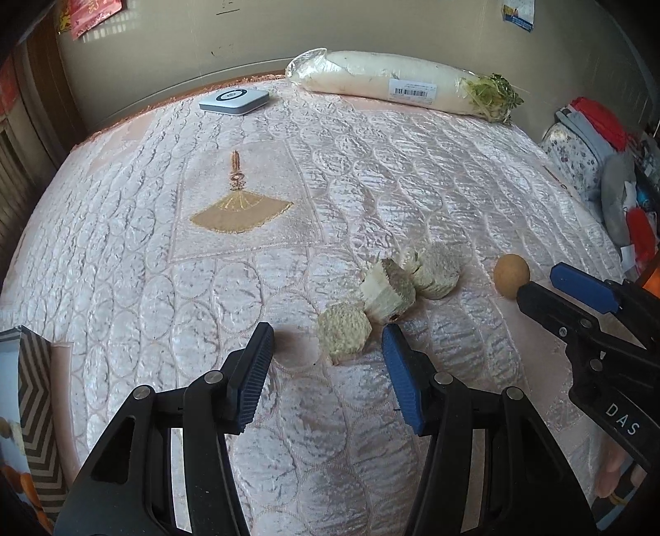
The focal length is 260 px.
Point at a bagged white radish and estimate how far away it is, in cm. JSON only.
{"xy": [386, 77], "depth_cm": 23.5}
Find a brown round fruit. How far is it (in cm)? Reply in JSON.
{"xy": [512, 270], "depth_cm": 12.5}
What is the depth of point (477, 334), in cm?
12.6
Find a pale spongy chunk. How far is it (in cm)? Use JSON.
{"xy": [388, 291], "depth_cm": 11.4}
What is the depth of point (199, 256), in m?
0.15
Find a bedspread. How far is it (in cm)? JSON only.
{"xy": [152, 296], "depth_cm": 13.5}
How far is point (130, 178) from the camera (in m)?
0.20
